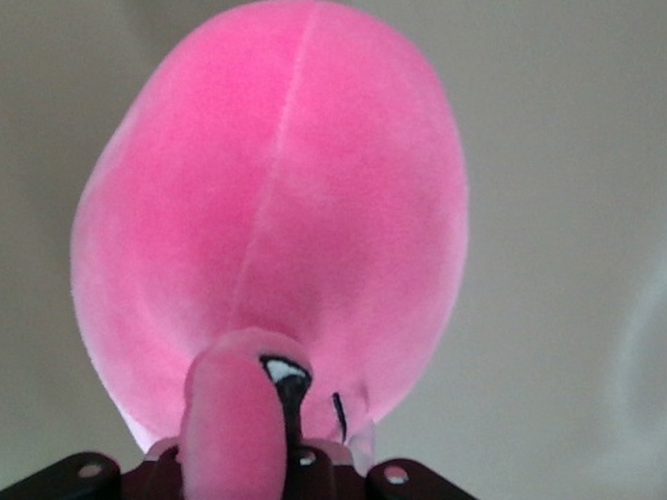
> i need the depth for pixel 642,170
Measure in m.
About 0.423 metres.
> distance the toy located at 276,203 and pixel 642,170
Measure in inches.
Best guess: 14.6 inches.
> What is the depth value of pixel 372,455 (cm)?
Approximately 16.9 centimetres.
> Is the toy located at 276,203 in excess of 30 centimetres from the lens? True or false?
False.
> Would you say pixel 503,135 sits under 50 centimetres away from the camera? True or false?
True.
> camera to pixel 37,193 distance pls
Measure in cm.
Pixel 37,193 sits about 42.4 centimetres away.
